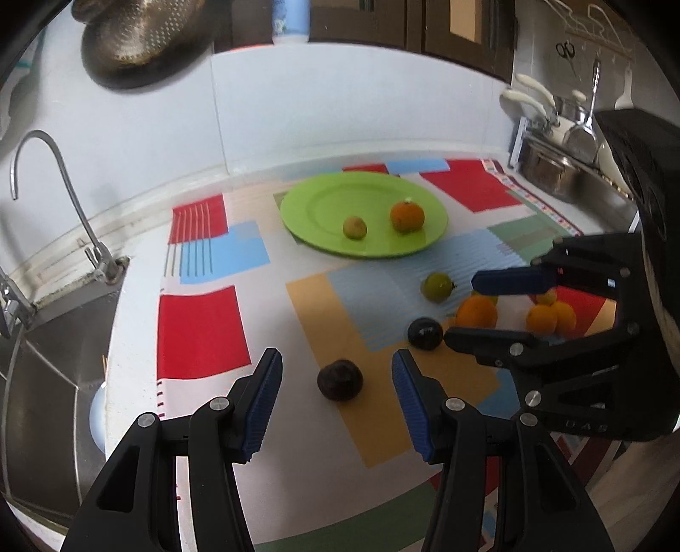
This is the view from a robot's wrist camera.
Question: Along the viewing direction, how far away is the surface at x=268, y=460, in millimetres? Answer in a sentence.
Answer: Looking through the camera, the surface at x=268, y=460 is about 141 millimetres away.

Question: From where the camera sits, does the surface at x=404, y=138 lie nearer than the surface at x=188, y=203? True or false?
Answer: False

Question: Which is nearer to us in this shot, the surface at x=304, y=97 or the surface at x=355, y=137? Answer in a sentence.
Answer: Of the surface at x=304, y=97 and the surface at x=355, y=137, nearest the camera position is the surface at x=304, y=97.

